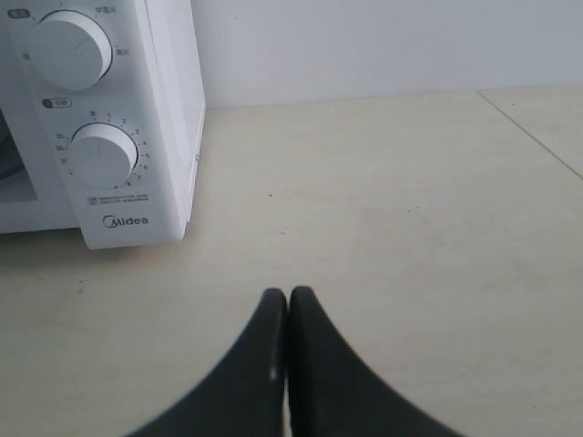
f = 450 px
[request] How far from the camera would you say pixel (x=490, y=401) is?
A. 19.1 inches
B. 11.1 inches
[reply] B
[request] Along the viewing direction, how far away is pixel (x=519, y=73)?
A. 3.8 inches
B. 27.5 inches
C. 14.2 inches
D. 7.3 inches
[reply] B
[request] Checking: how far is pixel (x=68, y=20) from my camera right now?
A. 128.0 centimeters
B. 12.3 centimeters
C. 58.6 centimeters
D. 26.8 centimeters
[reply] D
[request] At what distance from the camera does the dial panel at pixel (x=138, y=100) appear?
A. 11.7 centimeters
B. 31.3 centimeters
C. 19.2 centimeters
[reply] B
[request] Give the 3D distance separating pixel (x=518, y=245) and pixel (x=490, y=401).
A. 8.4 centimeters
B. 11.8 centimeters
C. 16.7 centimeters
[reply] C
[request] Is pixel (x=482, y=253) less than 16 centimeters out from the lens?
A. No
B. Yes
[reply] A
